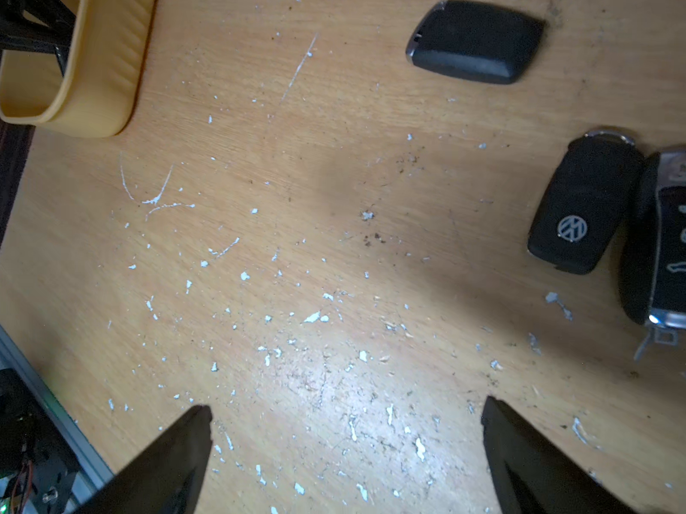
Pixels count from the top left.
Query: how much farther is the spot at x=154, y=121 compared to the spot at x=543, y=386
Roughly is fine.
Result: by 6 inches
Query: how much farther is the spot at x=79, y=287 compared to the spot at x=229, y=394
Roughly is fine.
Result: by 4 inches
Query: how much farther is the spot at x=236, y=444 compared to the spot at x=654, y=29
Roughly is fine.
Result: by 3 inches
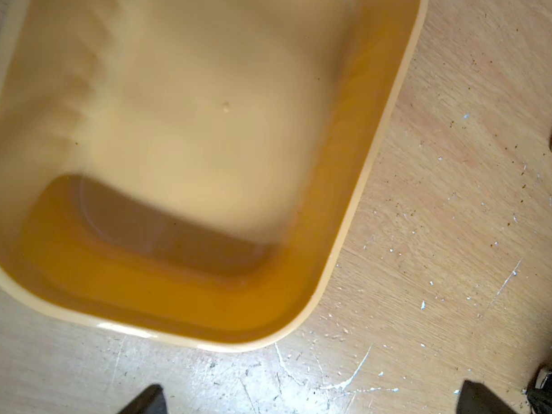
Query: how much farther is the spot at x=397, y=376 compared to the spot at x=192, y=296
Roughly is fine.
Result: by 3 inches
